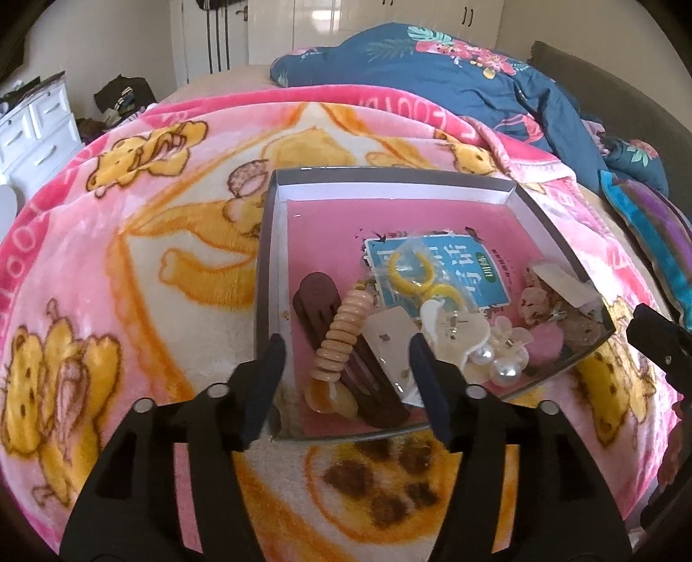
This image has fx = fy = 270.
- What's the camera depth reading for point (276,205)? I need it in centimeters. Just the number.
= 22.9
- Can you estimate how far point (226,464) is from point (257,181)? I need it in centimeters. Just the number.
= 28.6
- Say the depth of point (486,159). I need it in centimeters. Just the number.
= 36.5
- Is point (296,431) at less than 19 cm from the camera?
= yes
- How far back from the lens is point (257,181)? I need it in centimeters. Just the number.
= 27.8
